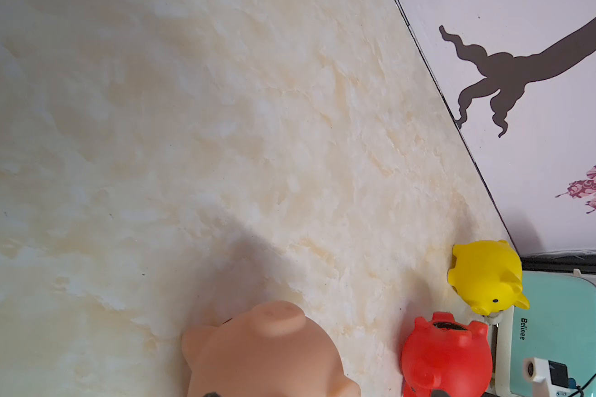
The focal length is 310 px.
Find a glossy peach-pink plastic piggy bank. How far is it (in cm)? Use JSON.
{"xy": [265, 359], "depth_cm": 17.2}
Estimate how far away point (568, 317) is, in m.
0.618
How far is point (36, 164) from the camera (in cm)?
17.1
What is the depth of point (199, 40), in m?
0.236
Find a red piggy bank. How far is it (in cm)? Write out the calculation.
Pixel: (447, 352)
Edge pixels: (401, 359), (491, 363)
Size in the image = √((491 − 401)² + (363 − 359)²) = 90 px
Real size ≈ 10.8 cm
Depth = focal length × real size / size in the image = 310 × 10.8 / 90 = 37.2 cm
